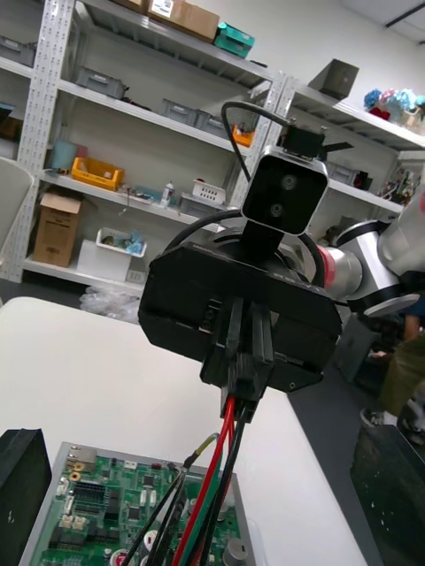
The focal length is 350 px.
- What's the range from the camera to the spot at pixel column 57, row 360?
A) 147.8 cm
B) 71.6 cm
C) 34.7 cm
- B
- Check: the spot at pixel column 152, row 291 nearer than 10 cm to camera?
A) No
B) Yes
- A
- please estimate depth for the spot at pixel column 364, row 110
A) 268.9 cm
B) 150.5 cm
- A
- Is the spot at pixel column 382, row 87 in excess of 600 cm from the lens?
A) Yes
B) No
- B
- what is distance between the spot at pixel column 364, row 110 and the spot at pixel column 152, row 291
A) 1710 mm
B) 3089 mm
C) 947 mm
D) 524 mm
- B
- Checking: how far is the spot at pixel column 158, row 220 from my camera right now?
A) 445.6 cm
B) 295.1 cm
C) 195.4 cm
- B
